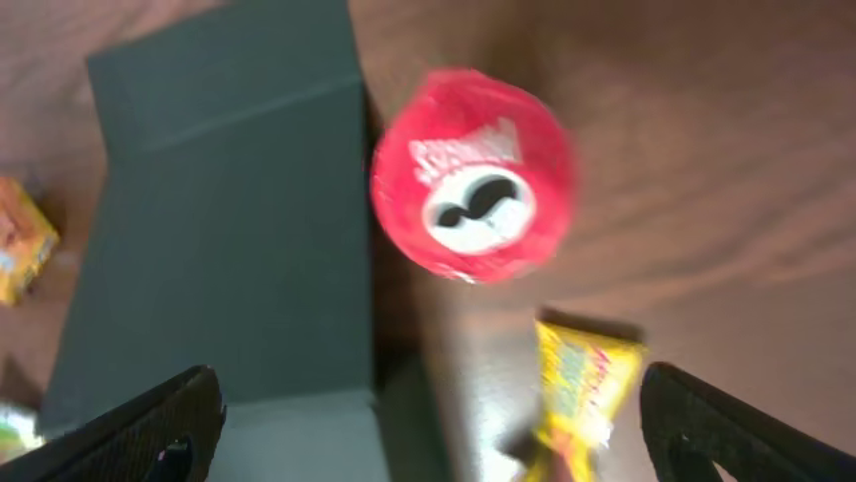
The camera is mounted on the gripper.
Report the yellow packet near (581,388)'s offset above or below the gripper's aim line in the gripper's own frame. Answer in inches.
down 3.5
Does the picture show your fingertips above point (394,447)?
yep
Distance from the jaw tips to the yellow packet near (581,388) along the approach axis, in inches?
3.8
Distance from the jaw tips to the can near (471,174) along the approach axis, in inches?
3.1
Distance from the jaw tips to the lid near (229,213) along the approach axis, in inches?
6.3
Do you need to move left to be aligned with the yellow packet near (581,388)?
nope
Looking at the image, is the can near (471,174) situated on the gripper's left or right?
right
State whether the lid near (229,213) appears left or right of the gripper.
left
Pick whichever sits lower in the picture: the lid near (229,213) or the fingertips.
the fingertips
